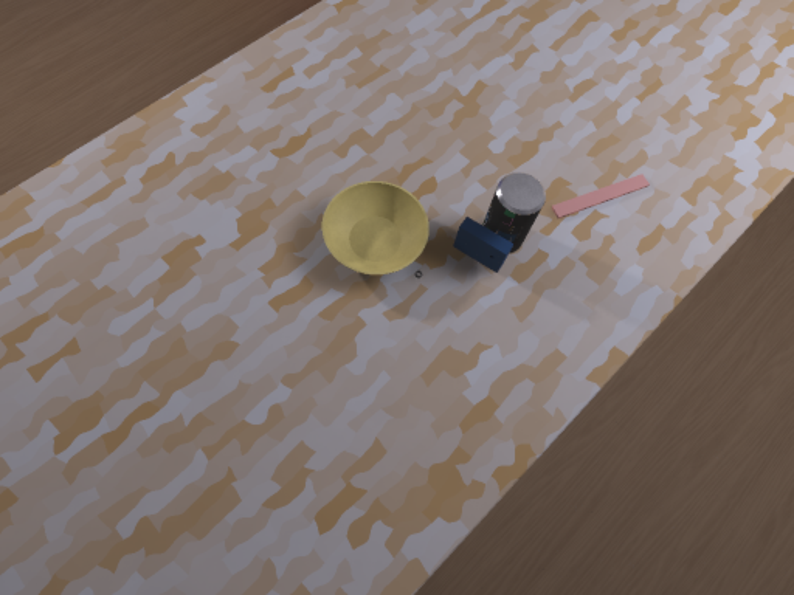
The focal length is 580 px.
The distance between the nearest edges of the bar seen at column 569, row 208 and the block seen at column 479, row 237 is 5 inches.
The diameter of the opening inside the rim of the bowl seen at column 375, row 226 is 6 inches.
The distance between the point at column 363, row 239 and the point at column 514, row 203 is 9 inches.
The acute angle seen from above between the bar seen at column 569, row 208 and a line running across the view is 23°.
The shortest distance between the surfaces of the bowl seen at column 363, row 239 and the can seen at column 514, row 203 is 3 inches.
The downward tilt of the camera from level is 67°.
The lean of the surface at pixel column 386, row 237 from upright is 90°.
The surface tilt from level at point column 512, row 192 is 0°.
